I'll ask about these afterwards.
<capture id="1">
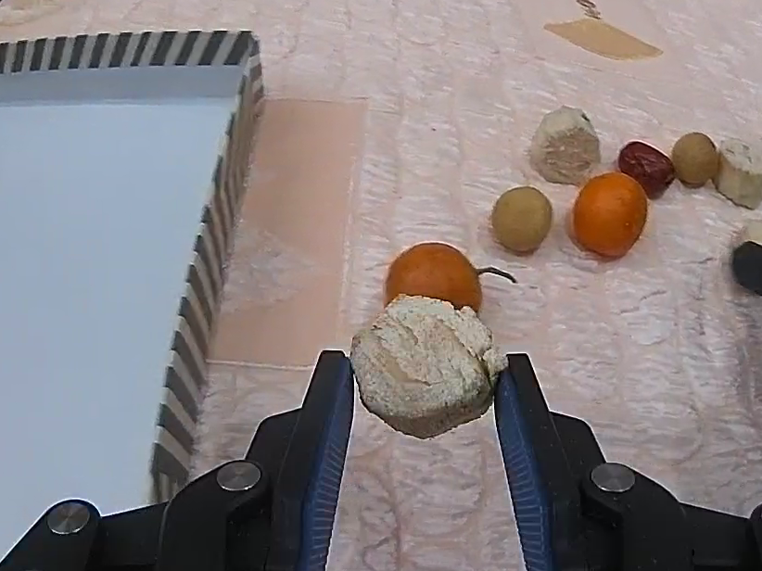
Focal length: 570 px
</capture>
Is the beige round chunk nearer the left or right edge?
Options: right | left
right
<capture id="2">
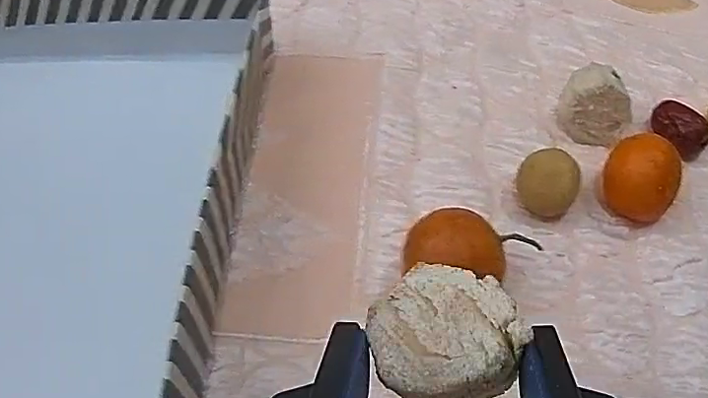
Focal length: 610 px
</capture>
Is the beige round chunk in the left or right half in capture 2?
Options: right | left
right
